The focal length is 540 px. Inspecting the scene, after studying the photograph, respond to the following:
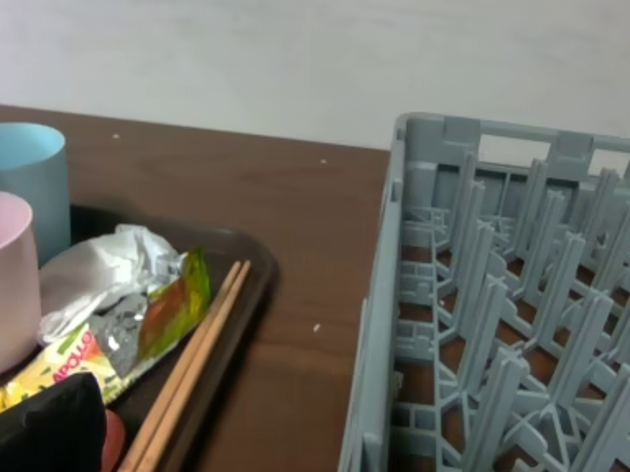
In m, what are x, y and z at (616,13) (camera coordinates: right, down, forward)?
(0.299, -0.221, 0.492)

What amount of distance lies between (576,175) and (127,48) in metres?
0.478

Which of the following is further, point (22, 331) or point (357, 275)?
point (357, 275)

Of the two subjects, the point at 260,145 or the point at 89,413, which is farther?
the point at 260,145

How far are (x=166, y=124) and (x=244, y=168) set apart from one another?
0.146 meters

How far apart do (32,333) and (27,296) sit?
23 millimetres

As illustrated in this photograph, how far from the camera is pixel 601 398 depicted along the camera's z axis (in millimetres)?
291

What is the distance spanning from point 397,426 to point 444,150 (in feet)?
0.763

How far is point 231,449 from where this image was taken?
27.8 centimetres

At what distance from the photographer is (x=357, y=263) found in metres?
0.417

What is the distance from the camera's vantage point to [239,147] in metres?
0.592

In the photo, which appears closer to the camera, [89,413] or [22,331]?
[89,413]

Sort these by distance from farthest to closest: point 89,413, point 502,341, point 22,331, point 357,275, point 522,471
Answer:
point 357,275 > point 502,341 > point 22,331 > point 522,471 > point 89,413

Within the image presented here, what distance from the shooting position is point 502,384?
0.219 meters

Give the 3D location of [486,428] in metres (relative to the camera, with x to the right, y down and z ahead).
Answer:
(0.076, 0.086, 0.232)

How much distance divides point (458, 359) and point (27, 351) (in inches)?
9.58

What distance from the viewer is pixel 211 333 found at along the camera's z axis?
13.19 inches

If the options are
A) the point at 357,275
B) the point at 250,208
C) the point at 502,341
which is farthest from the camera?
the point at 250,208

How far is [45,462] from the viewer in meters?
0.070

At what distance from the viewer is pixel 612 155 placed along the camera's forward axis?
46.9 cm

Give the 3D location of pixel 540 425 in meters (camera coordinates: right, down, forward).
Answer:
(0.120, 0.101, 0.273)

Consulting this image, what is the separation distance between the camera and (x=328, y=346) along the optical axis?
0.341 m

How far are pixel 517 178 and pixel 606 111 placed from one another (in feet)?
0.699
